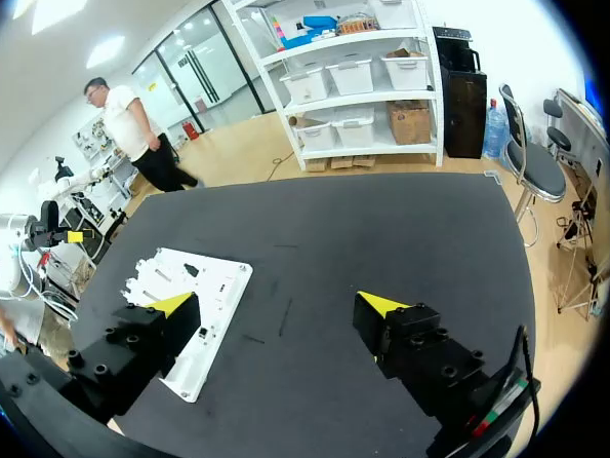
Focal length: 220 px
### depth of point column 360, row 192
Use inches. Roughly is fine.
16 inches

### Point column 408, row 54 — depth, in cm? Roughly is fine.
88 centimeters

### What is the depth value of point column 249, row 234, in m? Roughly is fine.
0.41 meters

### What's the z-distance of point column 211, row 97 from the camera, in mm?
2881 millimeters

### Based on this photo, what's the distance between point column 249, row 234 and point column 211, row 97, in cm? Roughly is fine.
360 centimeters

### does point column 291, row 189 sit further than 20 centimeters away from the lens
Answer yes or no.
Yes

